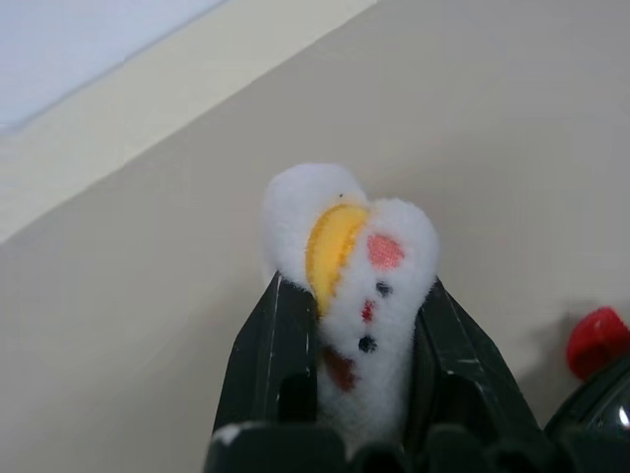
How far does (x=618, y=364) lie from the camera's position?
0.113 metres

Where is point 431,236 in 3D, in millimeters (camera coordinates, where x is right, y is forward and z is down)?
(23, 78, 0)

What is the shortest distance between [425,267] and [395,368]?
0.062 ft

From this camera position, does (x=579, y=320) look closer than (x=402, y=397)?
No

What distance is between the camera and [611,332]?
12.7 cm

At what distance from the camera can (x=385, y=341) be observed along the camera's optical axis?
2.71 inches

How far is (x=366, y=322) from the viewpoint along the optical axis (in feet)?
0.228

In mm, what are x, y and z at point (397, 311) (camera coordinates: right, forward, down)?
(15, 69, 13)

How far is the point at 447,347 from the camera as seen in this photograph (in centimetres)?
6.4

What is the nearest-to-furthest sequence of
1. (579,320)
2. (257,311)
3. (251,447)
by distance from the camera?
(251,447), (257,311), (579,320)

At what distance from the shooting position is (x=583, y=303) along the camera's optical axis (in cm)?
14.1

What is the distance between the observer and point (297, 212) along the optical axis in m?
0.082

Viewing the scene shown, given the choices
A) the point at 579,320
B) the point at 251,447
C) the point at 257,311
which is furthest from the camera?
the point at 579,320

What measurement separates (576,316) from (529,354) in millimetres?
23

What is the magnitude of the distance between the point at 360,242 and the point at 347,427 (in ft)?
0.109

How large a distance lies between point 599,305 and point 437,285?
0.101 meters

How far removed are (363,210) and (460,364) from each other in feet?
0.113

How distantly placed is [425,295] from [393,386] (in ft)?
0.057

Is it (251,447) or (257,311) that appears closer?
(251,447)

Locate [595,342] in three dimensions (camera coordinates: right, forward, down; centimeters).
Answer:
(9.3, 12.8, 3.5)

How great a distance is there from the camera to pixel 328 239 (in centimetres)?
7.5

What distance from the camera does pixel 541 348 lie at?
0.138 m
